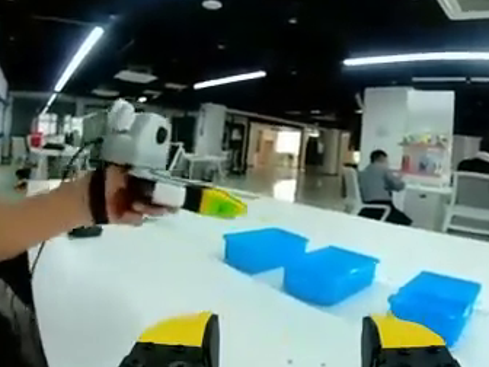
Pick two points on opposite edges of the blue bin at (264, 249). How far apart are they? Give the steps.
Physical span: about 18.6 cm
Edge pixels: (224, 255), (306, 244)
Span in pixels = sqrt((306 - 224)^2 + (255 - 244)^2) = 83 px
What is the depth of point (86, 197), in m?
0.319
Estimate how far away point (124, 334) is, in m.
0.322
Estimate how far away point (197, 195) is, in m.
0.312
